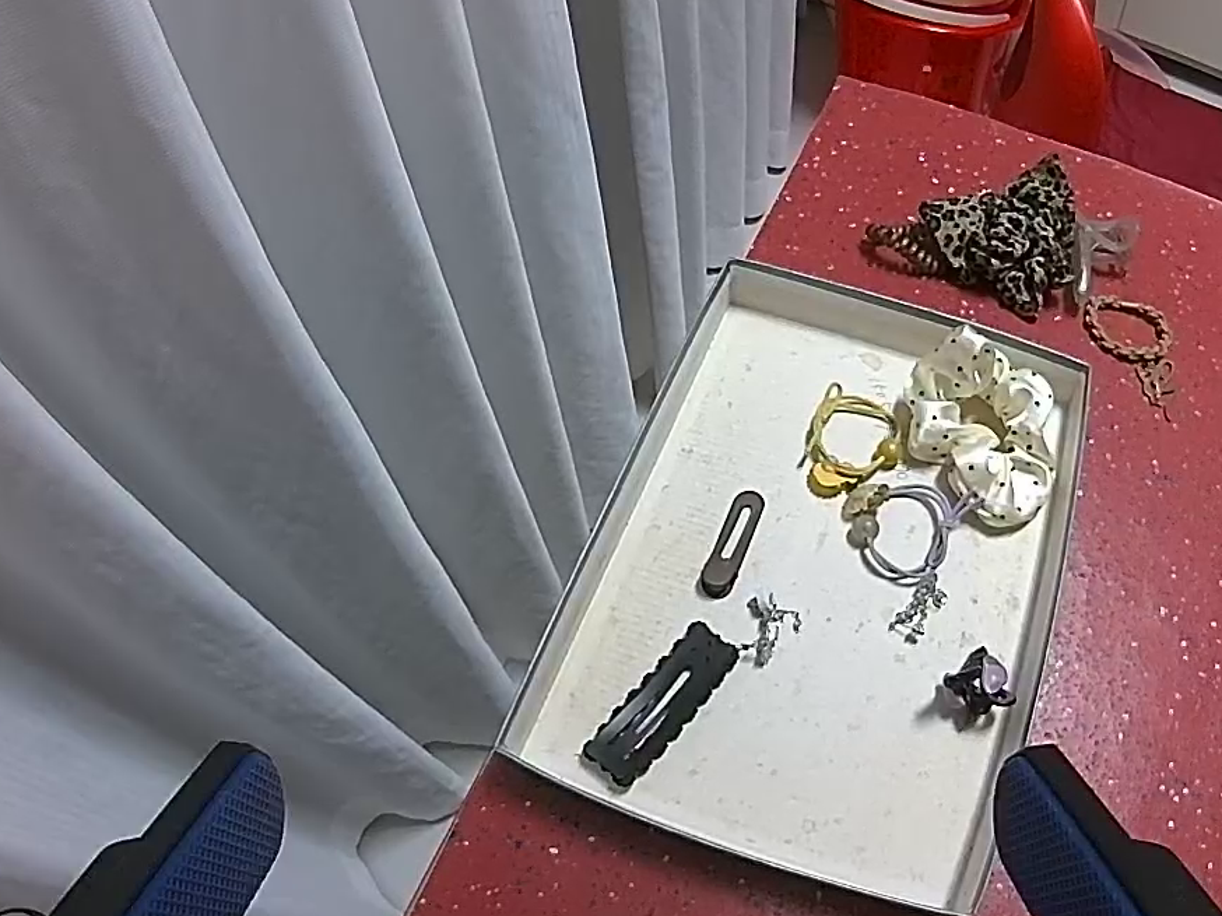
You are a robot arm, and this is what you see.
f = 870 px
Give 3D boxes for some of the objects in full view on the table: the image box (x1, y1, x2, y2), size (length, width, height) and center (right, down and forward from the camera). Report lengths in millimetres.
1. leopard print scrunchie: [861, 155, 1078, 322], [141, 83, 40], [230, -127, 472] mm

